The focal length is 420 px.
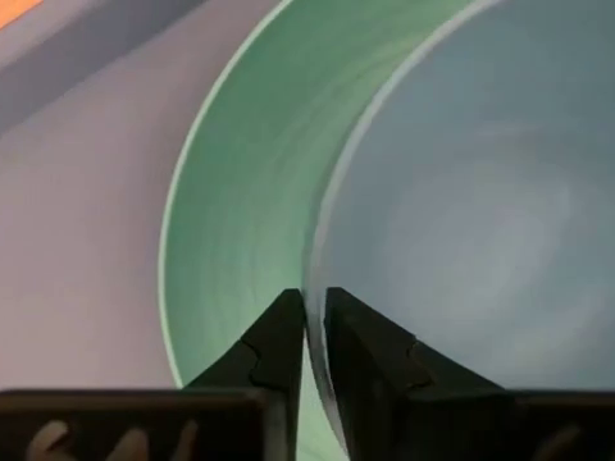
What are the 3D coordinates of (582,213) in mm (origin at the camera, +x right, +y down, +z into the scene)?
(89, -6, 142)

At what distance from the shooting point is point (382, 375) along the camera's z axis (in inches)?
2.59

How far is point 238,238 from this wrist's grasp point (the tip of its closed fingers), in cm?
6.3

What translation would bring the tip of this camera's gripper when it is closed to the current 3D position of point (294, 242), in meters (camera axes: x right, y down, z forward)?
(-0.007, -0.014, 0.067)

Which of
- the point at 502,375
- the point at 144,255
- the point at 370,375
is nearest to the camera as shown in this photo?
the point at 370,375

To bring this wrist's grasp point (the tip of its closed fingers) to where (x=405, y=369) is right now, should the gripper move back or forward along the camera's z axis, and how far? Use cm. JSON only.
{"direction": "back", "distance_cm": 4.5}

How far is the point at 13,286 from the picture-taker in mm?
155

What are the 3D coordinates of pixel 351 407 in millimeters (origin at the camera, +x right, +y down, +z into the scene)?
(9, 35, 83)

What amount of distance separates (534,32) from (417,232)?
0.062m

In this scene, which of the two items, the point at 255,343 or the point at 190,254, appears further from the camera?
the point at 190,254

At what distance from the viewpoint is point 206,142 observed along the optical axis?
14.7cm

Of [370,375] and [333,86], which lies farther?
[333,86]

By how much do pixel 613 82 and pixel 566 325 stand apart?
0.077 metres

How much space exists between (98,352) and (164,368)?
0.094ft

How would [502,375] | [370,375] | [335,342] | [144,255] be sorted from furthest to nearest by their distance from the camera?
1. [144,255]
2. [502,375]
3. [335,342]
4. [370,375]

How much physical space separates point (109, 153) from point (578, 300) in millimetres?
175

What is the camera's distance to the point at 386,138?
121mm

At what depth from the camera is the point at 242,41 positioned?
0.518 ft

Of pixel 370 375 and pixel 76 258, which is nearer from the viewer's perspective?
pixel 370 375

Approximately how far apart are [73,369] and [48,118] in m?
0.103

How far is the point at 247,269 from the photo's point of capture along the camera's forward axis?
167mm

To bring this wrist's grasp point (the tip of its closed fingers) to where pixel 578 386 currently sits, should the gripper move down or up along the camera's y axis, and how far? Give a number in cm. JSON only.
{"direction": "down", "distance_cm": 3.2}

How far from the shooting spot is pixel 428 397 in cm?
5.5

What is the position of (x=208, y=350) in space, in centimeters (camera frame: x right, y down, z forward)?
(-3.9, 4.6, 15.7)

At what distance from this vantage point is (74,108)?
14.8 centimetres

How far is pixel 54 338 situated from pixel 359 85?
162 millimetres

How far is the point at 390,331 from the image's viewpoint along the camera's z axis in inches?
3.13
